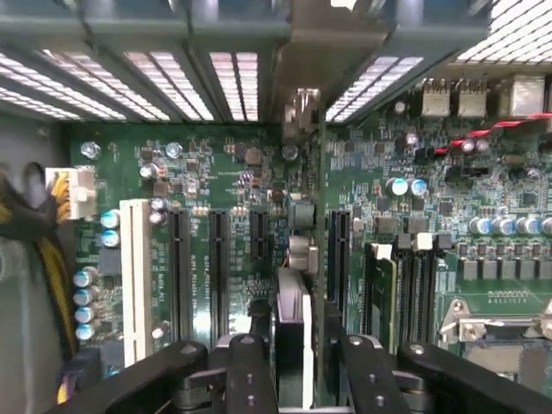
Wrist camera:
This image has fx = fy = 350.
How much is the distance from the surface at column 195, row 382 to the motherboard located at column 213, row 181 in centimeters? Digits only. 10.4
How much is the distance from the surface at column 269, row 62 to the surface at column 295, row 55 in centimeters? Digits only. 0.8
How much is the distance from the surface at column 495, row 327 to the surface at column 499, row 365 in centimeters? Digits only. 2.2
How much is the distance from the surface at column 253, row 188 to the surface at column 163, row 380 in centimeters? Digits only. 10.8
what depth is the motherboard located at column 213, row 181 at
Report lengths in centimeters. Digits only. 17.7
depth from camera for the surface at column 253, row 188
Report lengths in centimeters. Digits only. 17.9
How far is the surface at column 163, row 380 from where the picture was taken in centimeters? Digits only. 8.7
